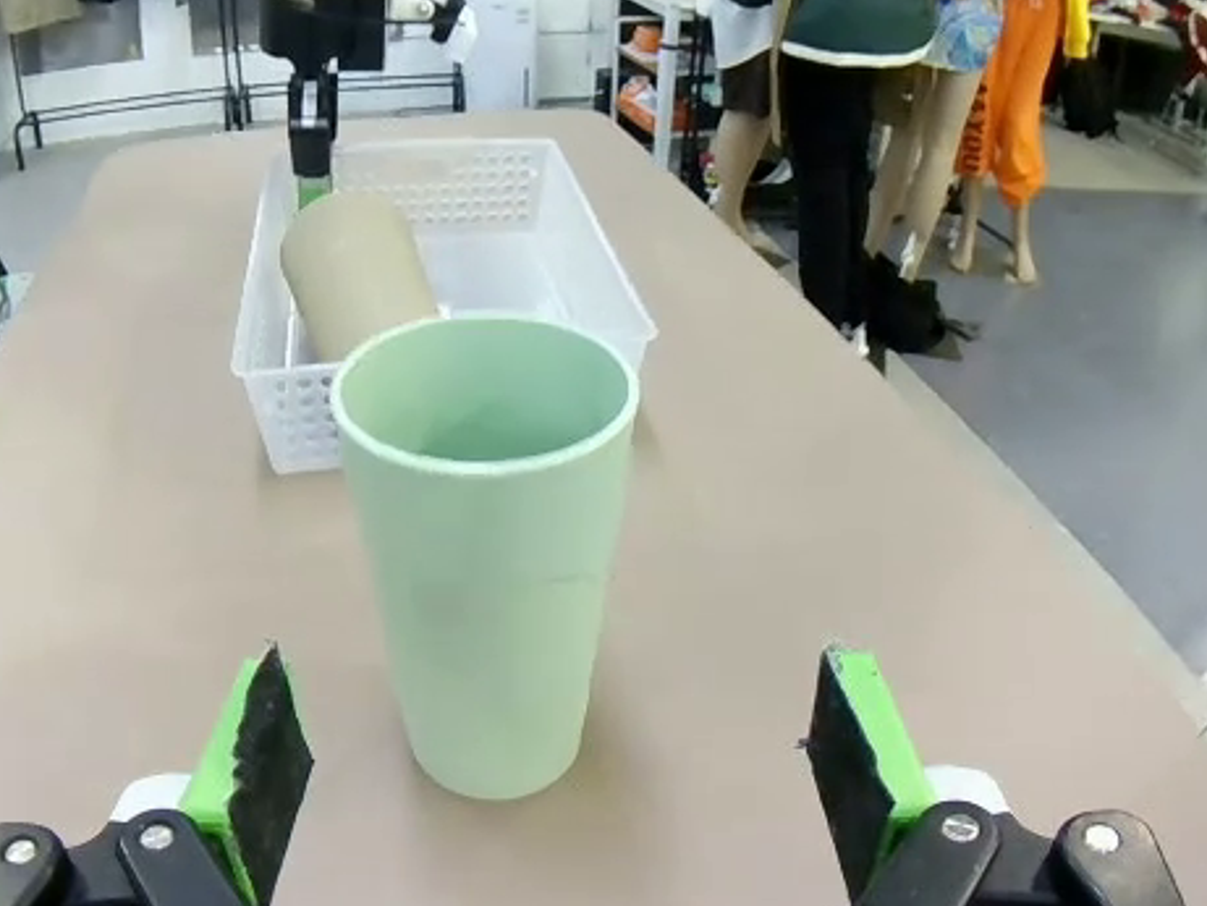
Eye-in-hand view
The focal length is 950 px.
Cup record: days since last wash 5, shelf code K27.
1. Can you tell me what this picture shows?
A pale green cup stands between two gripper fingers, with a white plastic basket holding a tan cylindrical object behind it and dressed mannequins in the background.
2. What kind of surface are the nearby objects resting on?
They are resting on a plain tan tabletop.
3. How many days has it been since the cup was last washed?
It has been 5 days since the cup was last washed.
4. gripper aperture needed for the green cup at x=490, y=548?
7.3 centimeters
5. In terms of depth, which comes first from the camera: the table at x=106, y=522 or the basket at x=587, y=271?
the table
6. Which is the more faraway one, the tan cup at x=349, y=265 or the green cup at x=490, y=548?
the tan cup
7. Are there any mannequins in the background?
Yes, there are mannequins standing in the background.
